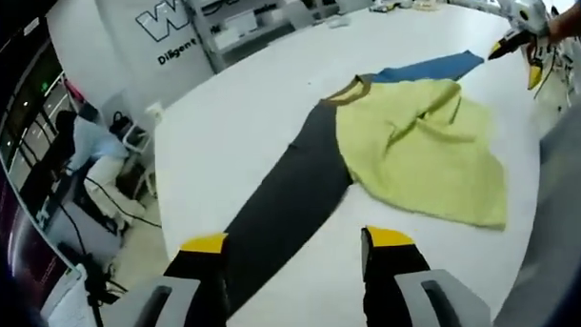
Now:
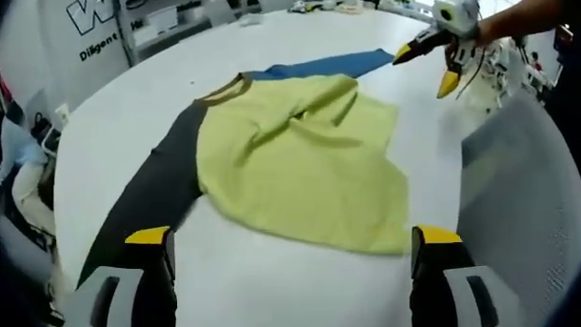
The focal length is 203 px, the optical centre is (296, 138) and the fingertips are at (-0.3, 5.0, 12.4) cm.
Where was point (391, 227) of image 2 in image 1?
[497, 207]
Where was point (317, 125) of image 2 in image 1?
[437, 124]
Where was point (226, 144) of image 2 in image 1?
[370, 140]
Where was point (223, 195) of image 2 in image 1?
[375, 183]
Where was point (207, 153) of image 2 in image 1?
[353, 147]
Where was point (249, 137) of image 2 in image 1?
[388, 135]
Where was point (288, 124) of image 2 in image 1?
[415, 123]
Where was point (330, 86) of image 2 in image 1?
[442, 89]
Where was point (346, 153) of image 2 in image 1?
[463, 147]
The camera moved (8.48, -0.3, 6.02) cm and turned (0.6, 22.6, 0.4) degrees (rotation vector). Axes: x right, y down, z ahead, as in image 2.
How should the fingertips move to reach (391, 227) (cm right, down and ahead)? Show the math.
In image 1: (497, 207)
Lens distortion: too large to triangulate
Depth by eye ≈ 18.5 cm
Right of the camera ≈ 10.2 cm
Down from the camera ≈ 9.4 cm
Offset = (right, down, depth) - fingertips = (10.2, 9.4, 18.5) - (-0.3, 5.0, 12.4) = (10.5, 4.4, 6.1) cm
Between the fingers? no
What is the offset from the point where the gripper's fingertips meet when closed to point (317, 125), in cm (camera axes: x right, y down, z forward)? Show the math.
In image 1: (437, 124)
Lens distortion: too large to triangulate
Depth by eye ≈ 30.1 cm
Right of the camera = (x - centre x) · depth / focal length = (317 - 296) · 30.1 / 203 = 3.1 cm
Down from the camera = (y - centre y) · depth / focal length = (125 - 138) · 30.1 / 203 = -1.9 cm
Offset = (right, down, depth) - fingertips = (3.1, -1.9, 30.1) - (-0.3, 5.0, 12.4) = (3.4, -6.9, 17.7) cm
Between the fingers? no
